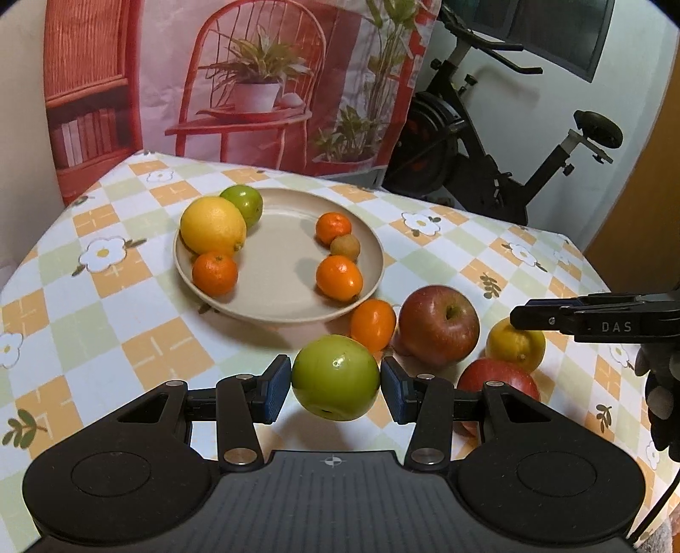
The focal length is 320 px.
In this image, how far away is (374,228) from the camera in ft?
1.28

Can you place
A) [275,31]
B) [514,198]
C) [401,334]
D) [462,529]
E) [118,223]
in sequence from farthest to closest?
[514,198], [275,31], [118,223], [401,334], [462,529]

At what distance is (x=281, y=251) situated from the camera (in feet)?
1.02

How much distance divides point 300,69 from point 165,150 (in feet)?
1.43

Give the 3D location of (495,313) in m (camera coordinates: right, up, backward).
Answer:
(0.180, -0.029, -0.321)

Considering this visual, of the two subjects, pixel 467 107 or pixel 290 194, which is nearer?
pixel 290 194

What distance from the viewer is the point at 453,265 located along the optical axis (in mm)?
369

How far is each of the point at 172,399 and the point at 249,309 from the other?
0.17m

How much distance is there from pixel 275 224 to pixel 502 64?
149.1cm

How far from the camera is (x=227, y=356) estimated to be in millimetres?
221

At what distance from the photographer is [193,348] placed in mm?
220

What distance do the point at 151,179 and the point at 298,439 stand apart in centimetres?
39.3

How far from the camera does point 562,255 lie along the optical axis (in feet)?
1.59

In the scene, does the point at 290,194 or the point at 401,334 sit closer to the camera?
the point at 401,334

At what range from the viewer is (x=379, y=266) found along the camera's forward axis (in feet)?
0.97

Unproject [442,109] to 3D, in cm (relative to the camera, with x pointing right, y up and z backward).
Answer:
(45.8, 75.0, -113.6)

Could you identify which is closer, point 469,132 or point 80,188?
point 80,188

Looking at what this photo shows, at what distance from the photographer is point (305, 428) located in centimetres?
19.6

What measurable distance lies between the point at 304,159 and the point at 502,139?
0.97 metres

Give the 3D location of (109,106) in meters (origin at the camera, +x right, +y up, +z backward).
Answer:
(-0.468, 0.377, -0.460)

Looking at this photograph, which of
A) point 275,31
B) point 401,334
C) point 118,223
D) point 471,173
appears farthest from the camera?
point 471,173

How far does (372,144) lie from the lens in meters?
1.17

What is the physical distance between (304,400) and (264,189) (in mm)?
274
